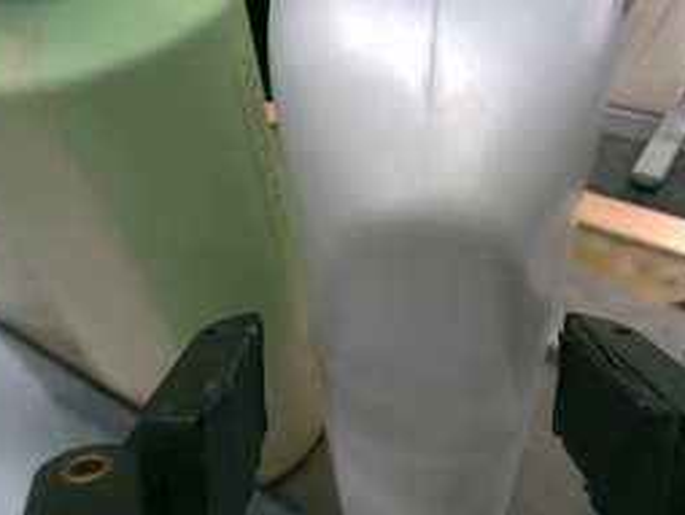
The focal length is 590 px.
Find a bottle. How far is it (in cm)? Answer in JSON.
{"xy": [84, 101], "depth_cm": 11.2}
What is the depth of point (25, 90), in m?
0.109
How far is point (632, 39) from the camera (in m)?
1.707
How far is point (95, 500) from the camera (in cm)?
6.2
